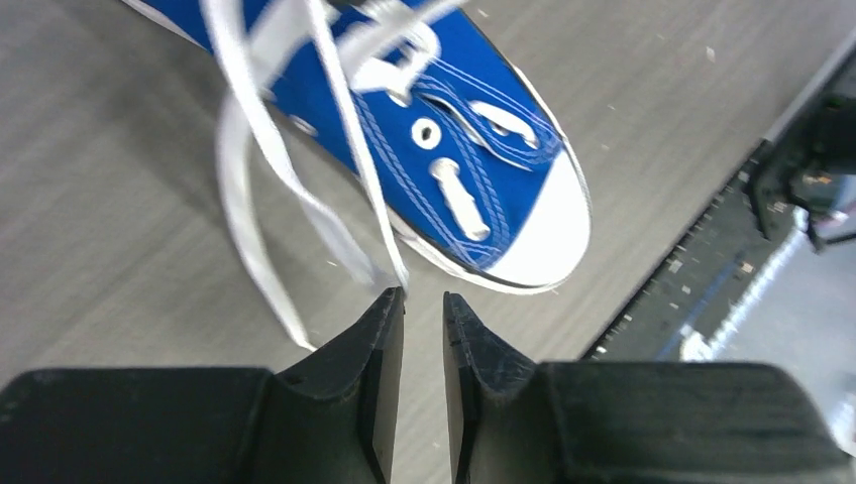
Adding atmospheric haze in post, where far objects fade toward gray, which of the shoe or the white toe cap at pixel 542,257 would fade more toward gray?
the white toe cap

Leaving out the nearer of the white toe cap at pixel 542,257 and the shoe to the camera, is the white toe cap at pixel 542,257 the one left?
yes

Suppose wrapping paper unrolled sideways across the frame reached the shoe first and the white toe cap at pixel 542,257 second. Which edge, right or left, did it start at?
left

If a plate must go to the right of both the shoe and the white toe cap at pixel 542,257 in the image, which one must it go beside, the white toe cap at pixel 542,257 or the shoe?
the white toe cap

